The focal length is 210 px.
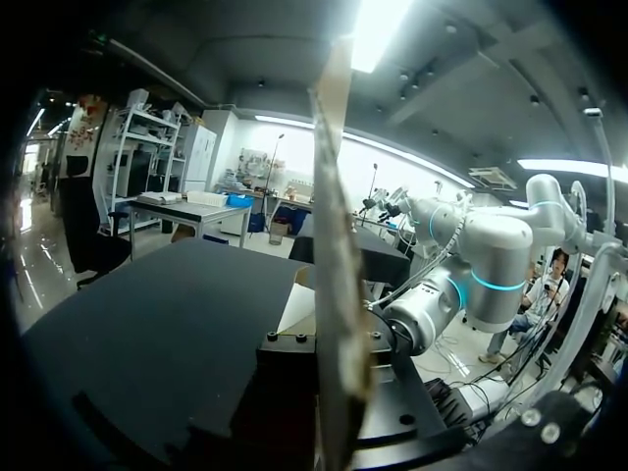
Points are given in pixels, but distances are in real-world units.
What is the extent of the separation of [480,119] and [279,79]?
12.762ft

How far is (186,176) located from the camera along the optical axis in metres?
2.919

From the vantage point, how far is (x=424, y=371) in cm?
118.1

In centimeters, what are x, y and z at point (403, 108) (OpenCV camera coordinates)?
(140.4, -235.4, 284.5)

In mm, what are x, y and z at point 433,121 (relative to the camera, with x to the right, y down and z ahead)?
(2281, -2534, 3291)

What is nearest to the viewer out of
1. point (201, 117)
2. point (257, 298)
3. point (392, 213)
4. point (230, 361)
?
point (230, 361)

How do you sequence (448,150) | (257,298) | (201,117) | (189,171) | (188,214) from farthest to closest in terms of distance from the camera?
1. (448,150)
2. (201,117)
3. (189,171)
4. (188,214)
5. (257,298)

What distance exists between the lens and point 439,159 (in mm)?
4161

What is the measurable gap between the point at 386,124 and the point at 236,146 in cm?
345.6

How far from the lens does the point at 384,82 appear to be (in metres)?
2.604

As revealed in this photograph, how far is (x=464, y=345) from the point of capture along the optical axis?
1520mm

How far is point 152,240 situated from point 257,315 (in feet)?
9.337

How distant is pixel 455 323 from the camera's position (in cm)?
196.4

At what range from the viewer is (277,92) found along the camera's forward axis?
349.9 centimetres

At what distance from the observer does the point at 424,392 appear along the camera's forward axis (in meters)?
0.243

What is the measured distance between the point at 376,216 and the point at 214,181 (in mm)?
3586

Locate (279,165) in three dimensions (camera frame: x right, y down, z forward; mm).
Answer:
(-1017, -1789, 4439)

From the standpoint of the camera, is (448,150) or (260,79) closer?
(260,79)

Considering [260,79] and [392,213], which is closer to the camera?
[392,213]

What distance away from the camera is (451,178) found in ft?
15.847

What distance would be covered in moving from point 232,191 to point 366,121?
330.8 cm

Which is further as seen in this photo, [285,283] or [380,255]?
[380,255]

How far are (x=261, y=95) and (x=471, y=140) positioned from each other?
4.708 metres
